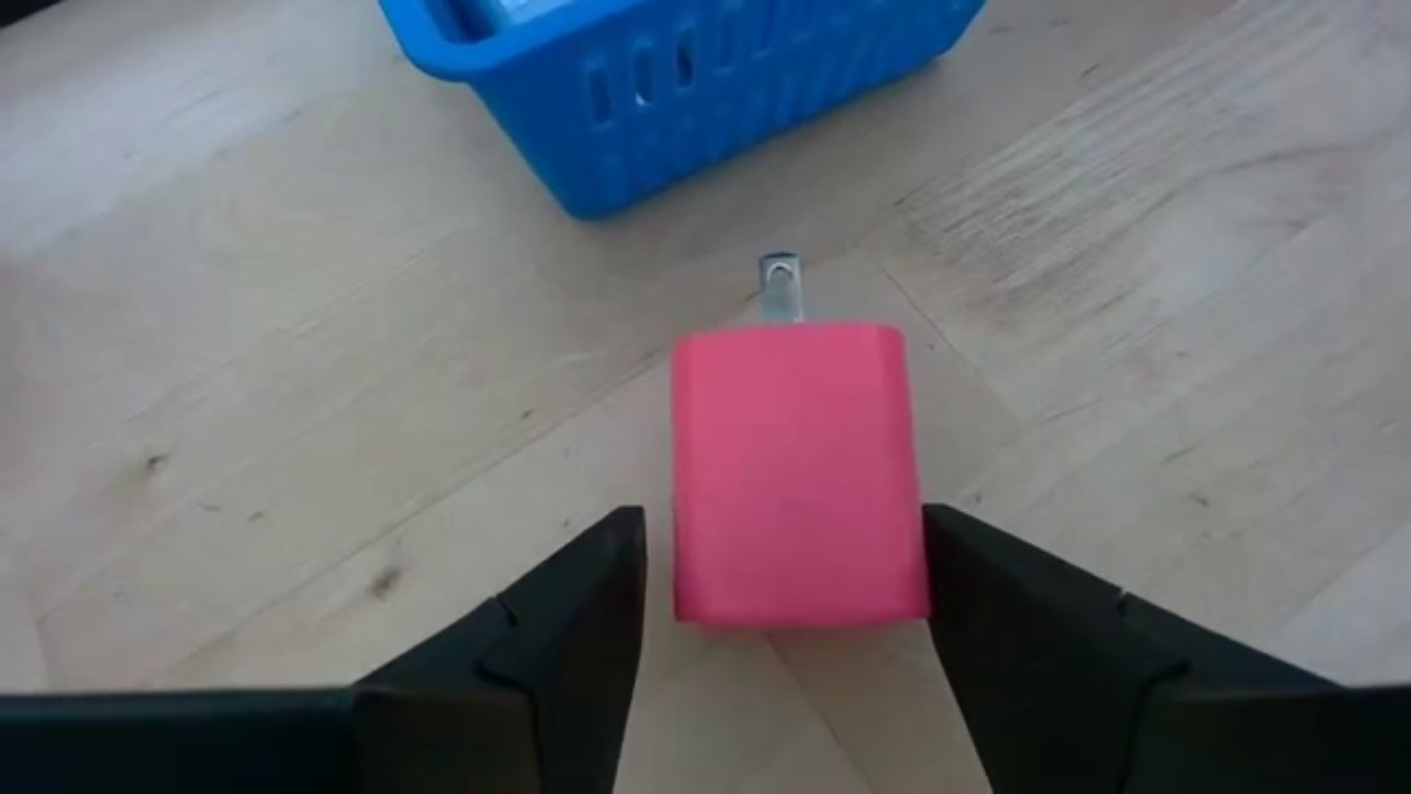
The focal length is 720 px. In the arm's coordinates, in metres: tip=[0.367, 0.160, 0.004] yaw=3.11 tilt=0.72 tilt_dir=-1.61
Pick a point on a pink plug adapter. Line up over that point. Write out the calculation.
Pink plug adapter: at (801, 550)
Where the gripper would land: (777, 529)
Offset right in the image ≈ 0.000 m
Offset up in the image ≈ -0.007 m
Image right, in the arm's axes = (cos(yaw), sin(yaw)) = (cos(3.11), sin(3.11)) = (-1.000, 0.032)
Image up, in the arm's axes = (-sin(yaw), cos(yaw)) = (-0.032, -1.000)
Move = offset right * image right + offset up * image up = 0.000 * (-1.000, 0.032) + (-0.007) * (-0.032, -1.000) = (0.000, 0.007) m
Goal = tip + move = (0.367, 0.160) + (0.000, 0.007) = (0.367, 0.167) m
Distance to move = sqrt(0.000^2 + 0.007^2) = 0.007 m
Lined up before the move (within 0.02 m)? 0.007 < 0.02, so yes
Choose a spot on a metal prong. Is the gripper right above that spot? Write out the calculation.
Metal prong: at (781, 272)
Where the gripper would land: (777, 529)
Offset right in the image ≈ 0.003 m
Offset up in the image ≈ 0.048 m
Image right, in the arm's axes = (cos(yaw), sin(yaw)) = (cos(3.11), sin(3.11)) = (-1.000, 0.032)
Image up, in the arm's axes = (-sin(yaw), cos(yaw)) = (-0.032, -1.000)
Move = offset right * image right + offset up * image up = 0.003 * (-1.000, 0.032) + 0.048 * (-0.032, -1.000) = (-0.005, -0.048) m
Goal = tip + move = (0.367, 0.160) + (-0.005, -0.048) = (0.362, 0.112) m
Distance to move = sqrt((-0.005)^2 + (-0.048)^2) = 0.048 m
Lined up (within 0.02 m)? 0.048 >= 0.02, so no
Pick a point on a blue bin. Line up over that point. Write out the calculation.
Blue bin: at (629, 87)
Where the gripper would land: (777, 529)
Offset right in the image ≈ -0.022 m
Offset up in the image ≈ 0.060 m
Image right, in the arm's axes = (cos(yaw), sin(yaw)) = (cos(3.11), sin(3.11)) = (-1.000, 0.032)
Image up, in the arm's axes = (-sin(yaw), cos(yaw)) = (-0.032, -1.000)
Move = offset right * image right + offset up * image up = -0.022 * (-1.000, 0.032) + 0.060 * (-0.032, -1.000) = (0.020, -0.061) m
Goal = tip + move = (0.367, 0.160) + (0.020, -0.061) = (0.387, 0.099) m
Distance to move = sqrt(0.020^2 + (-0.061)^2) = 0.064 m
Lined up before the move (within 0.02 m)? 0.064 >= 0.02, so no
